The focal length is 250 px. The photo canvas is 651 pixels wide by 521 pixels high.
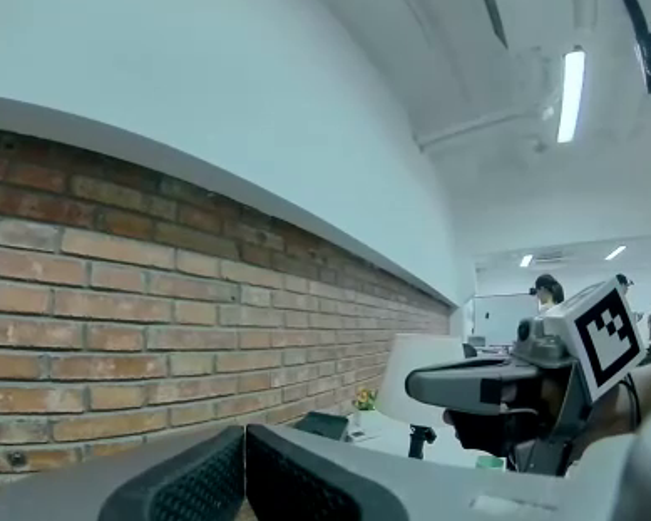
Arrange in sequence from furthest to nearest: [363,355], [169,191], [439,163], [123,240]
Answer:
1. [439,163]
2. [363,355]
3. [169,191]
4. [123,240]

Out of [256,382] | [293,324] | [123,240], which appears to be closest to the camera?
[123,240]

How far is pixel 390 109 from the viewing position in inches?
72.11

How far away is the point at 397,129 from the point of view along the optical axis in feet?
6.040

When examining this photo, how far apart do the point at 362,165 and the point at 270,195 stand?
0.619m

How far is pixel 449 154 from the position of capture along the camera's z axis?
2746 mm

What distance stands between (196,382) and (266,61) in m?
0.926

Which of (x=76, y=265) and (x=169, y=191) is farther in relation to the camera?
(x=169, y=191)

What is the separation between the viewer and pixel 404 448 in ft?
2.278

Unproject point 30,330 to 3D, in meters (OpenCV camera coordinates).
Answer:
(-0.477, 0.103, 0.227)

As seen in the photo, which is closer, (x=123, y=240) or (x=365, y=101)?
(x=123, y=240)

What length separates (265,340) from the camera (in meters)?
0.679

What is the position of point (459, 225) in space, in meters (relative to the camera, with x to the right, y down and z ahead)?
(1.820, -0.494, 3.512)

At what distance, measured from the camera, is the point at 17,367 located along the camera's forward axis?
0.629ft

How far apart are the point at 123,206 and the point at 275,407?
67.6 centimetres

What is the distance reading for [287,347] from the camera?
0.750 meters

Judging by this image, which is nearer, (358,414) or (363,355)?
(358,414)

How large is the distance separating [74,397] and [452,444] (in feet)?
3.434

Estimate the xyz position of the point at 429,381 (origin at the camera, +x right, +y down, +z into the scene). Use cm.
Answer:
(8.1, 8.6, 18.0)

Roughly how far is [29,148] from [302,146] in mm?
671

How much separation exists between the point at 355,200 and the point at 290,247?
0.316 meters

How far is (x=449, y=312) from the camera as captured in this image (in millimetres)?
3389

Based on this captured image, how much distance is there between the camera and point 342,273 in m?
1.097
